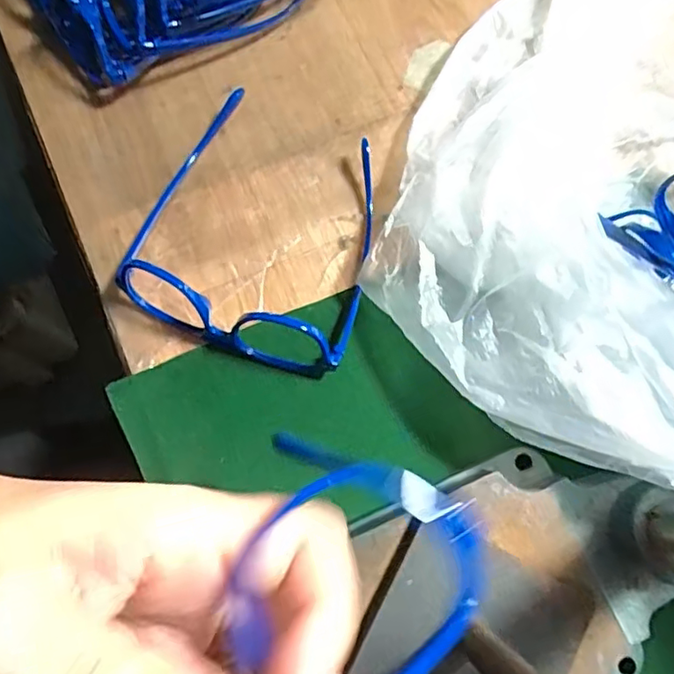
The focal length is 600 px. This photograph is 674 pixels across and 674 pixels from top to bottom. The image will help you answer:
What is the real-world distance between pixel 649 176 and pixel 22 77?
374mm

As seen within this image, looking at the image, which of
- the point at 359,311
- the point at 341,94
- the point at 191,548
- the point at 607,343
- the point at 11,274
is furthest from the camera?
the point at 11,274

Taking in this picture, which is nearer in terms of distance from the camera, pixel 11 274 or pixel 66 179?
pixel 66 179

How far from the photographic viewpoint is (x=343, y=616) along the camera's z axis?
12.6cm

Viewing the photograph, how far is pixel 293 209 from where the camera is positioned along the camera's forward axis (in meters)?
0.343

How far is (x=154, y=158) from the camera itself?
0.350m

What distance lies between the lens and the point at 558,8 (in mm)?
358

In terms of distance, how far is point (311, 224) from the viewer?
1.123 ft

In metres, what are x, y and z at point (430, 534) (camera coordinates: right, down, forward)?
(0.041, 0.086, 0.264)

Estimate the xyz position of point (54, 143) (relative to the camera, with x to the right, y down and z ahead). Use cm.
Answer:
(-16.3, -11.1, 34.4)

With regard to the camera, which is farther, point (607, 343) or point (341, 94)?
point (341, 94)

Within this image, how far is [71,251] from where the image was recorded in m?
0.649

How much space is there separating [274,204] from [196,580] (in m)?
0.247

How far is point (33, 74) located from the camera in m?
0.355

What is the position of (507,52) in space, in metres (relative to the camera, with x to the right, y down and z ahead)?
(0.102, -0.171, 0.362)

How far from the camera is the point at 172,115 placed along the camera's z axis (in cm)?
36.2

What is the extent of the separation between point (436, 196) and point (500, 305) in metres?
0.063

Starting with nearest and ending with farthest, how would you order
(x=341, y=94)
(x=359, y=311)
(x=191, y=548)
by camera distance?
1. (x=191, y=548)
2. (x=359, y=311)
3. (x=341, y=94)

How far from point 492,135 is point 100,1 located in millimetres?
233

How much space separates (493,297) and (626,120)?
0.153 meters

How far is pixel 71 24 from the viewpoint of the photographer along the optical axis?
1.141ft

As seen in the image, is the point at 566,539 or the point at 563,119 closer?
the point at 566,539

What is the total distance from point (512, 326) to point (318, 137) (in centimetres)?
16.4
